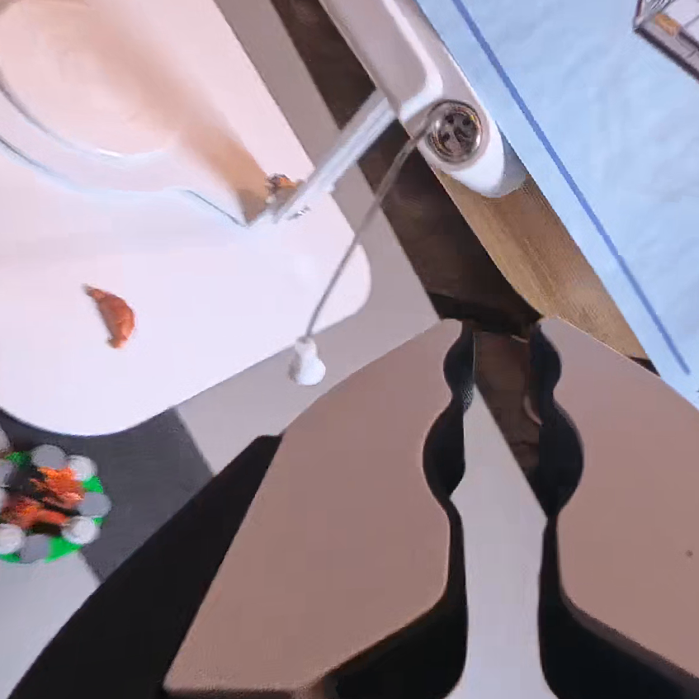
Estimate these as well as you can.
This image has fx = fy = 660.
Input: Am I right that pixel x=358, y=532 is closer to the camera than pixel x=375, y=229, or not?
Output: Yes.
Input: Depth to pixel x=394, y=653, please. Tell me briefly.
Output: Estimated at 6.7 cm.
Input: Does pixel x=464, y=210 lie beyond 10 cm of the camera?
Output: Yes.
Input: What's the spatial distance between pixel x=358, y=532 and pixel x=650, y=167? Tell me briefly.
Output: That's roughly 8.8 cm.
